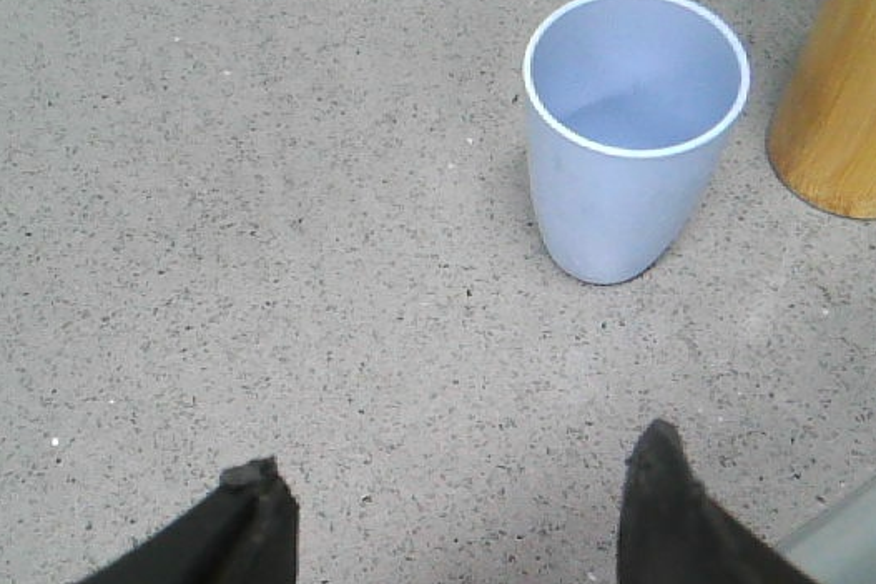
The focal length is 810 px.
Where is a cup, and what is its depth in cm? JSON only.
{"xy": [635, 74], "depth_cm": 32.9}
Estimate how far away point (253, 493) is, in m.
0.10
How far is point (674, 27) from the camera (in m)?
0.30
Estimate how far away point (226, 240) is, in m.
0.39
